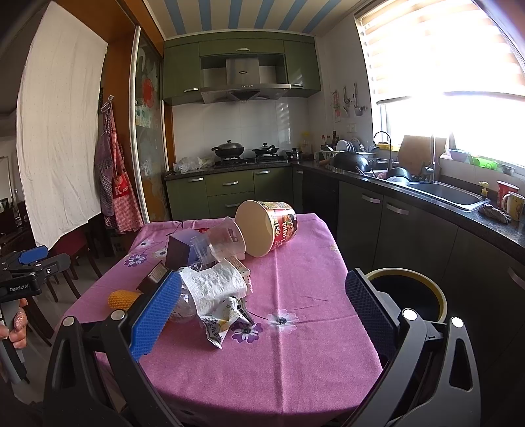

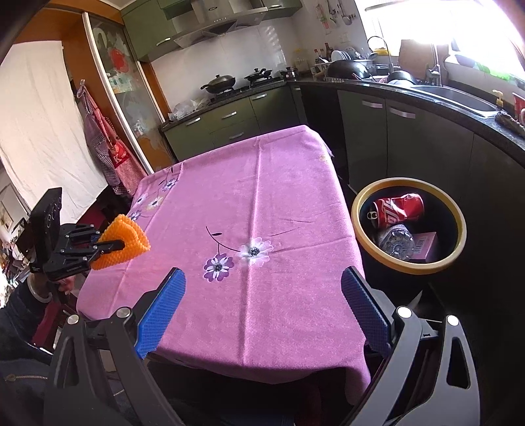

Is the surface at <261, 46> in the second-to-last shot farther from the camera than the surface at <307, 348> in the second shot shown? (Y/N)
Y

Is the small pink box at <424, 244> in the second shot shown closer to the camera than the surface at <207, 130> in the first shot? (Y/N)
Y

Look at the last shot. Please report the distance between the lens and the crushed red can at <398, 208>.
~12.8 in

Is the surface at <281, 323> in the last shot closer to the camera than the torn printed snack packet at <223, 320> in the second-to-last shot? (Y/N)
Y

